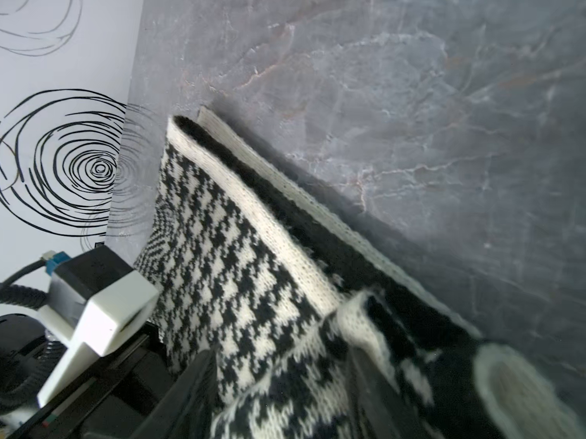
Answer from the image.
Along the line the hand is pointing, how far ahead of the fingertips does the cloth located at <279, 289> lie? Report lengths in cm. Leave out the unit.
4.5
